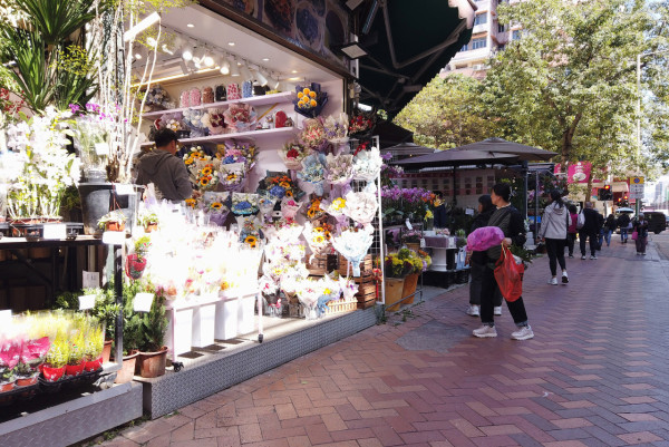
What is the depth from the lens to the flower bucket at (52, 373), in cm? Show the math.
Opposite edges: (41, 373), (64, 373)
True size across the view ≈ 12.7 cm
Size in pixels = 64 − 41 = 23 px
Focal length ≈ 460 px
Depth = focal length × true size ÷ size in pixels = 460 × 12.7 ÷ 23 = 254.0 cm
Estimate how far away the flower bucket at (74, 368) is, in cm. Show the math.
Opposite edges: (65, 371), (84, 366)
True size across the view ≈ 11.4 cm
Size in pixels = √((84 − 65)² + (371 − 366)²) = 20 px
Depth = focal length × true size ÷ size in pixels = 460 × 11.4 ÷ 20 = 262.2 cm
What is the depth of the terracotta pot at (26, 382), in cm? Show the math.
Opposite edges: (15, 383), (37, 380)
True size across the view ≈ 11.8 cm
Size in pixels = √((37 − 15)² + (383 − 380)²) = 22 px
Depth = focal length × true size ÷ size in pixels = 460 × 11.8 ÷ 22 = 246.7 cm
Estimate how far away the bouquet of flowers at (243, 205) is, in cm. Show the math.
Opposite edges: (231, 203), (258, 203)
True size across the view ≈ 34.5 cm
Size in pixels = 258 − 231 = 27 px
Depth = focal length × true size ÷ size in pixels = 460 × 34.5 ÷ 27 = 587.8 cm
